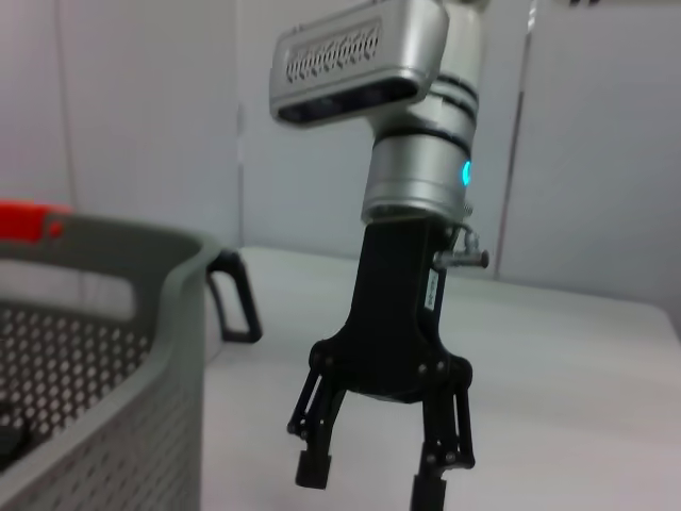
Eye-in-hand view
Find the distance between point x=250, y=184 and the camera. Answer in cm. Roughly is fine.
The distance between the lens and point x=250, y=184 is 97 cm.

For point x=238, y=132 and point x=186, y=124, whose distance to the camera is larger?
Comparing point x=238, y=132 with point x=186, y=124, the object at greater depth is point x=238, y=132.

how much further back is point x=537, y=350 compared to point x=434, y=258
Answer in cm. Roughly is fine.
Subtracting the depth of point x=434, y=258 from that of point x=537, y=350 gives 35 cm.

Check whether the distance from the camera to point x=103, y=99 is below 50 cm. Return a boolean.
False

